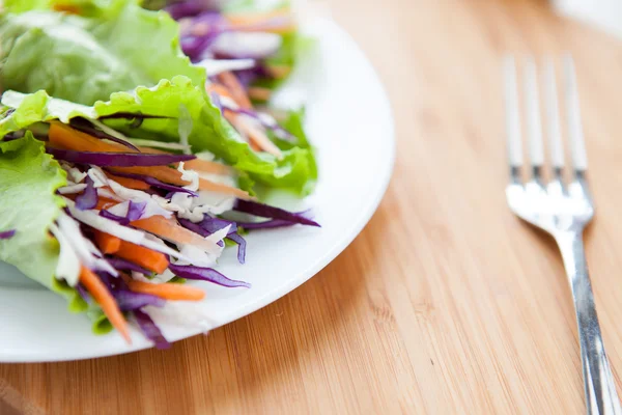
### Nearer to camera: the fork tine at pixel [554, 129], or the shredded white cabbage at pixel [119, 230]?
the shredded white cabbage

